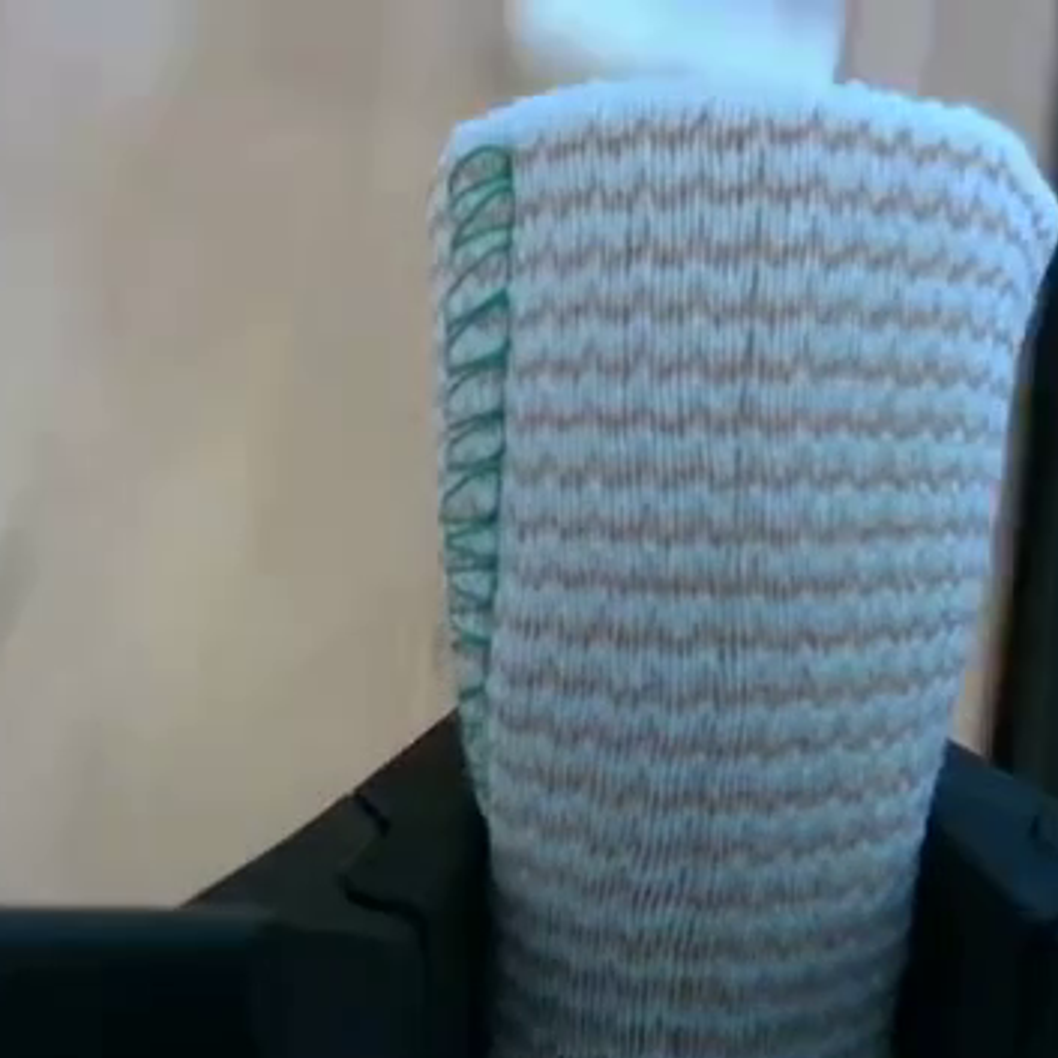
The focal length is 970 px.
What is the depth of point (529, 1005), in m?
0.07
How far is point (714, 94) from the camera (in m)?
0.06
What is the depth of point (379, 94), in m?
0.22
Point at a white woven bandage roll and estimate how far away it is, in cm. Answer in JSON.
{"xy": [729, 514], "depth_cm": 6.2}
